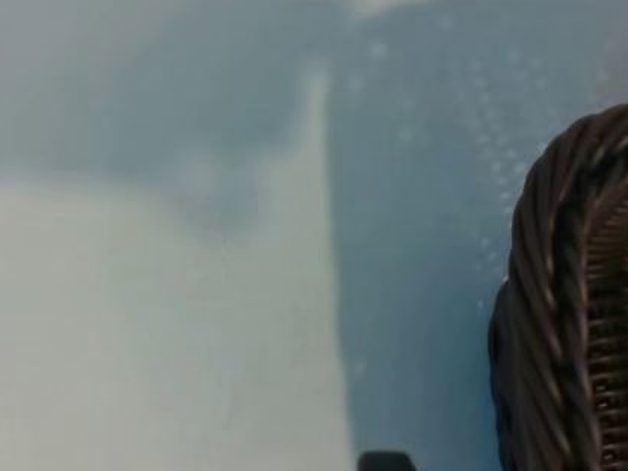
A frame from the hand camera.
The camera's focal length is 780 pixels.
(1) Based on this photo, what's the distance between the surface at (193, 245) and the surface at (332, 343), in meters? Answer in a sentence.
Solution: A straight line from the surface at (193, 245) to the surface at (332, 343) would be 0.074 metres long.
(2) depth check: the surface at (332, 343) beyond the surface at (580, 456)?
Solution: yes
(3) Guess how far the surface at (79, 227) is from the lens. I need it in meters. Answer in a sentence.
Solution: The surface at (79, 227) appears at a camera distance of 0.334 metres.
(4) Calculate the distance from the surface at (580, 456) to the surface at (79, 227). I need it in meters. Answer in a sentence.
Solution: The surface at (580, 456) and the surface at (79, 227) are 0.217 metres apart.
(5) What's the straight distance from the surface at (27, 218) over to the surface at (280, 381), in meters? Answer in a sentence.
Solution: The Euclidean distance from the surface at (27, 218) to the surface at (280, 381) measures 0.129 metres.
